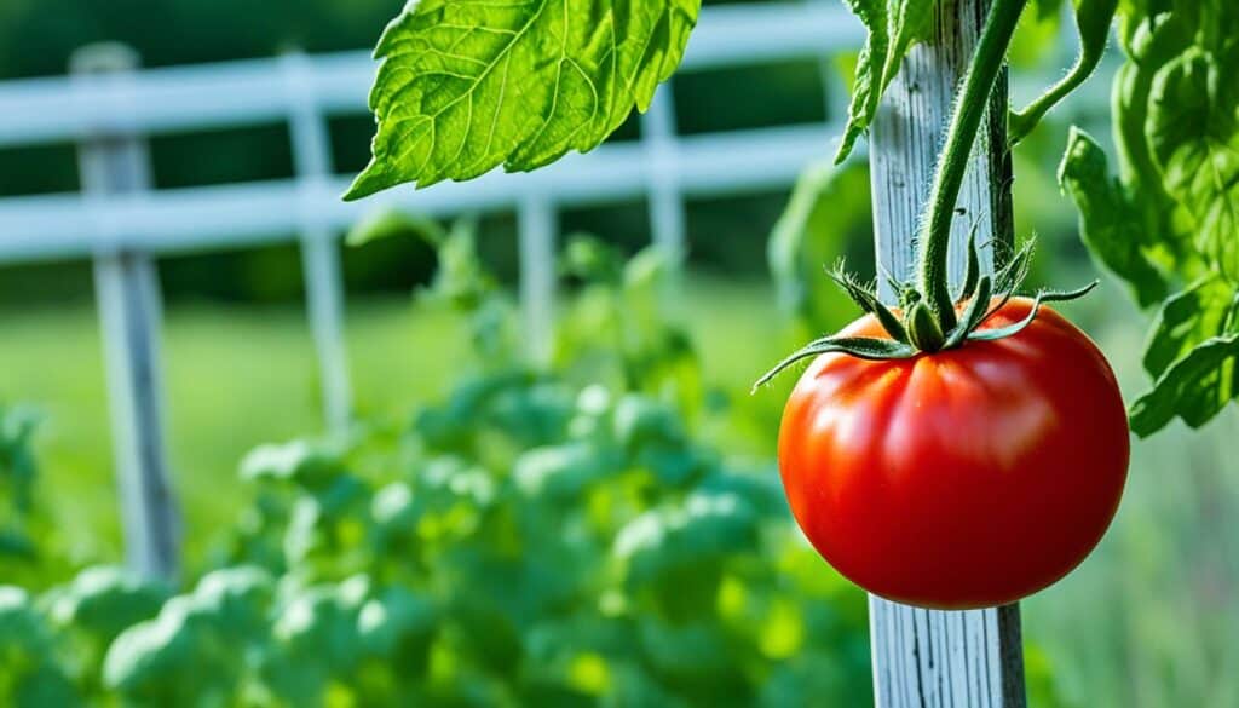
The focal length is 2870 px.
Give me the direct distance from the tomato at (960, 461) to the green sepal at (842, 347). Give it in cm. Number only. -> 4.1
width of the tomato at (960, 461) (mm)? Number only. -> 82
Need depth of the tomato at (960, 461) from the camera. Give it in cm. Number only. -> 68.1
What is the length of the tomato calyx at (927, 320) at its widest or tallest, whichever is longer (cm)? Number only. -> 8.7
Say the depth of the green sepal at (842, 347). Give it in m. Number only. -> 0.696
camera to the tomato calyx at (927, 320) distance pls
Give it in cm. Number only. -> 68.7
